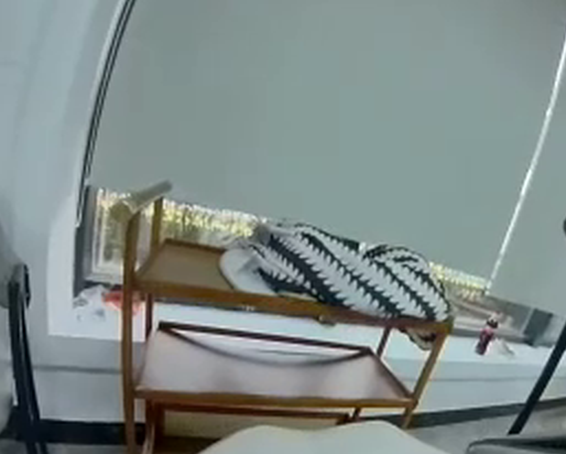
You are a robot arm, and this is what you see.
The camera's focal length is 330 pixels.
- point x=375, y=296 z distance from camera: 56.0 cm
